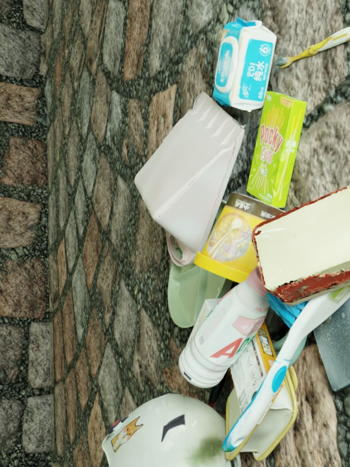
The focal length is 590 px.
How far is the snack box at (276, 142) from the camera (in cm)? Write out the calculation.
Endpoints: (287, 95), (264, 202)
Real size ~ 16.0 cm
Size in pixels = sqrt((287 - 264)**2 + (202 - 95)**2) = 109 px
Depth = focal length * real size / size in pixels = 590 * 16.0 / 109 = 86.6 cm
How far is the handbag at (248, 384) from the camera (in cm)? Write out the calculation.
Endpoints: (256, 338), (256, 459)
Real size ~ 18.0 cm
Size in pixels = 459 - 338 = 121 px
Depth = focal length * real size / size in pixels = 590 * 18.0 / 121 = 87.8 cm
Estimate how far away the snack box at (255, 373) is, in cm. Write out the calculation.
Endpoints: (265, 324), (242, 411)
Real size ~ 12.1 cm
Size in pixels = sqrt((265 - 242)**2 + (411 - 324)**2) = 90 px
Depth = focal length * real size / size in pixels = 590 * 12.1 / 90 = 79.3 cm
